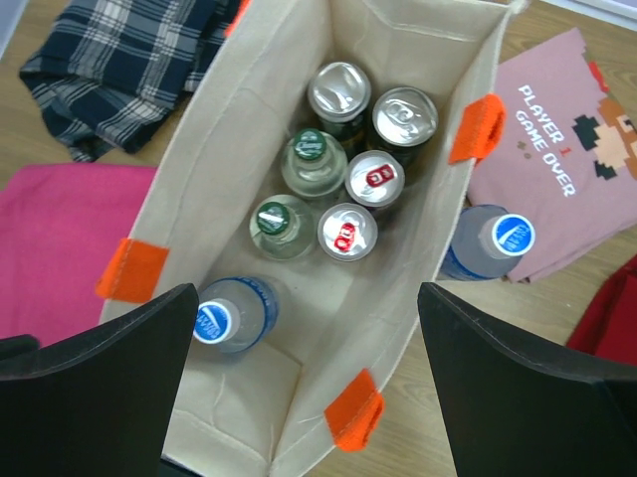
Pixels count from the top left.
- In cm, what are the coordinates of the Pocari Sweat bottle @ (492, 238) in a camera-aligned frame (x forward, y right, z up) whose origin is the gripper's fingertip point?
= (11.7, 12.3, 2.1)
